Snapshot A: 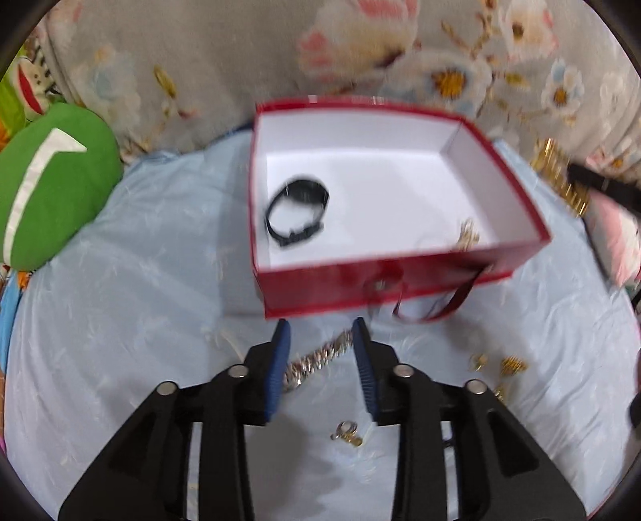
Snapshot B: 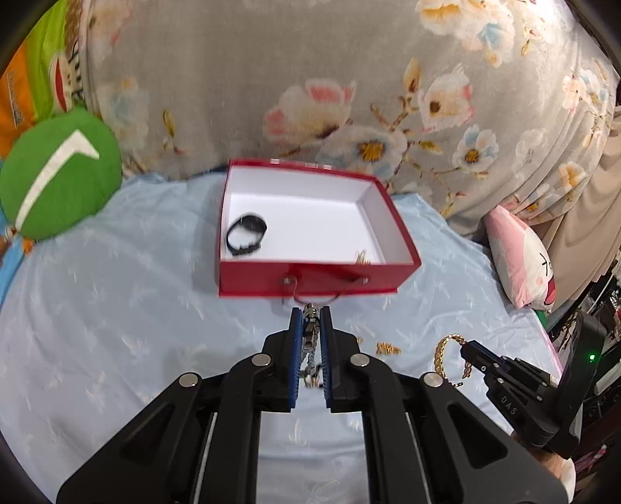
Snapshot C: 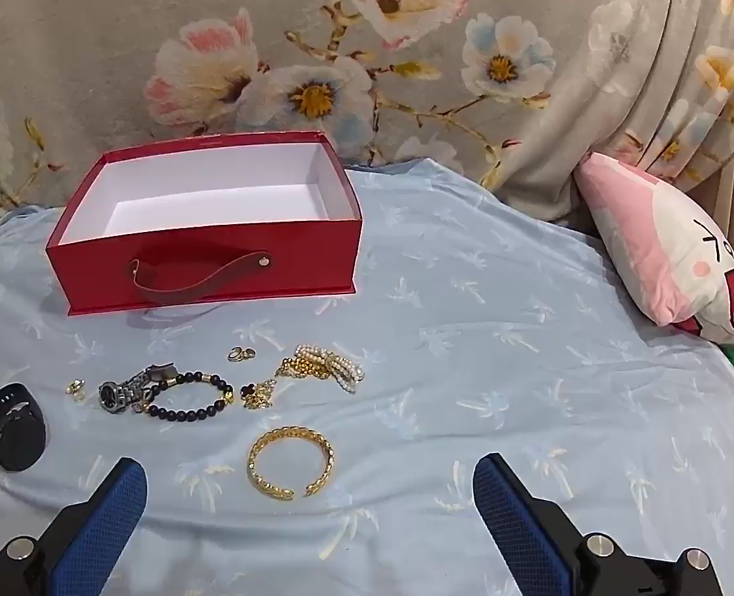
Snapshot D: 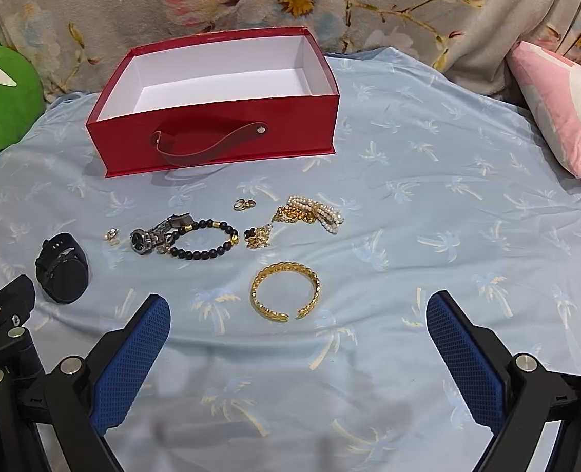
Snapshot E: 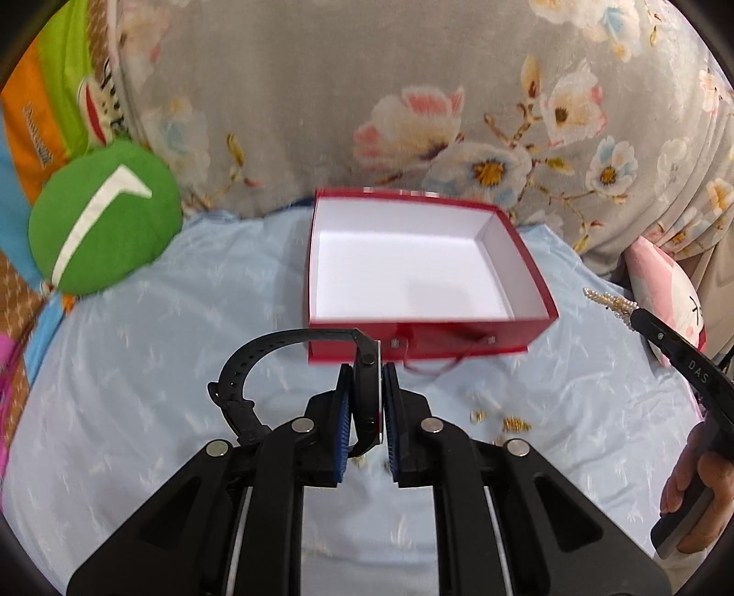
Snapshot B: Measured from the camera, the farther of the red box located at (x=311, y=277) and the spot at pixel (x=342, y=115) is the spot at pixel (x=342, y=115).
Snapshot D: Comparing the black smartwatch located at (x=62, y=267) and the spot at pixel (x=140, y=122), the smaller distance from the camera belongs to the black smartwatch located at (x=62, y=267).
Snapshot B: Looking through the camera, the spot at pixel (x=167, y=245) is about 383 mm away.
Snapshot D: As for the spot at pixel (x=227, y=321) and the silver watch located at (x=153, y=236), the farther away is the silver watch located at (x=153, y=236).
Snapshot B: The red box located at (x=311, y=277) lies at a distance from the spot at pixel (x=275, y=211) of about 204 mm.
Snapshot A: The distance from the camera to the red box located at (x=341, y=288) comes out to 195 mm.
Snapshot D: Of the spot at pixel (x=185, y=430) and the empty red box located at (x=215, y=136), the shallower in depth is the spot at pixel (x=185, y=430).
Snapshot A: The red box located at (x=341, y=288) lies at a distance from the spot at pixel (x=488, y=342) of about 183 mm.
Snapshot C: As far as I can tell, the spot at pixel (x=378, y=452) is 279 mm from the camera.
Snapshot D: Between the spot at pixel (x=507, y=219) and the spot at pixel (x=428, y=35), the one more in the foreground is the spot at pixel (x=507, y=219).
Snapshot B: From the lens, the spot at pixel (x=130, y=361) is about 222 mm away.
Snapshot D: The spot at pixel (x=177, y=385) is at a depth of 214 mm.
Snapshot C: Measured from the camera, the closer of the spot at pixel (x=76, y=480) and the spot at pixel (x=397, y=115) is the spot at pixel (x=76, y=480).
